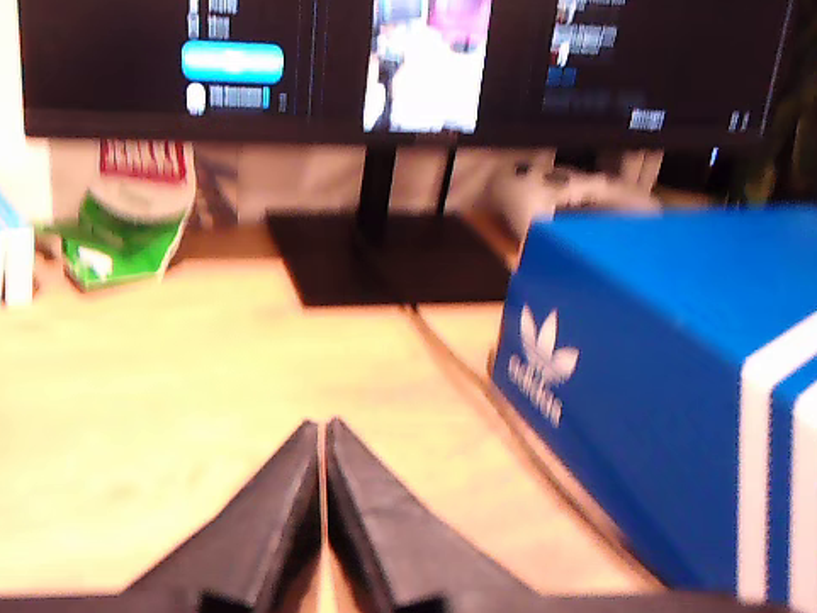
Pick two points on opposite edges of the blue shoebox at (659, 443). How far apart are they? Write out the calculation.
True span: about 19.0 cm
Opposite edges: (659, 216), (659, 576)
Span in the image = 576 - 216 = 360 px
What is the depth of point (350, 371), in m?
0.471
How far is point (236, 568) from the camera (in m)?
0.084
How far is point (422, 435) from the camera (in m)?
0.419
